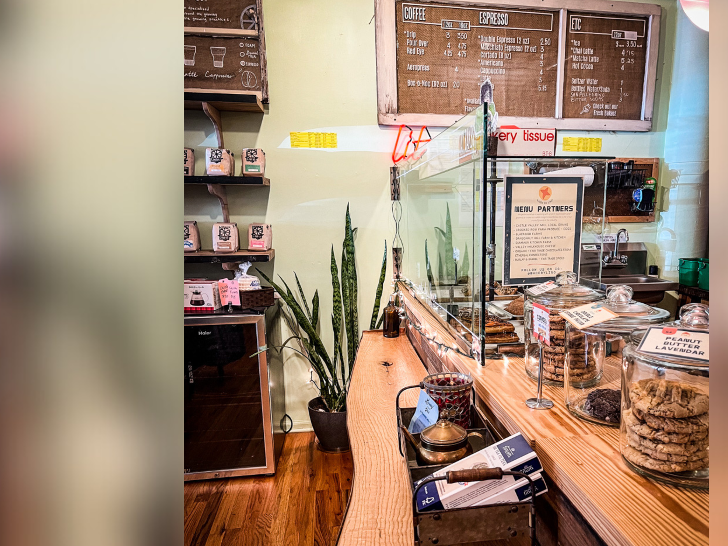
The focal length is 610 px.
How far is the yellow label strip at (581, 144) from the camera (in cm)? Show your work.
Opposite edges: (561, 143), (601, 145)
Real size ≈ 26.4 cm
Size in the image = √((601 - 561)² + (145 - 143)²) = 40 px
Depth = focal length · real size / size in the image = 610 · 26.4 / 40 = 402.6 cm
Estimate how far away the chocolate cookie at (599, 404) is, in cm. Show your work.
Opposite edges: (582, 407), (620, 407)
Real size ≈ 8.0 cm
Size in the image = 620 - 582 = 38 px
Depth = focal length · real size / size in the image = 610 · 8.0 / 38 = 128.4 cm
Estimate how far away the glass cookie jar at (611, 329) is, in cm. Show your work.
Opposite edges: (618, 284), (618, 425)
Real size ≈ 31.2 cm
Size in the image = 425 - 284 = 141 px
Depth = focal length · real size / size in the image = 610 · 31.2 / 141 = 135.0 cm
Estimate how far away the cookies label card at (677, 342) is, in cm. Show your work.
Opposite edges: (643, 338), (709, 346)
Real size ≈ 10.7 cm
Size in the image = √((709 - 643)² + (346 - 338)²) = 66 px
Depth = focal length · real size / size in the image = 610 · 10.7 / 66 = 98.9 cm
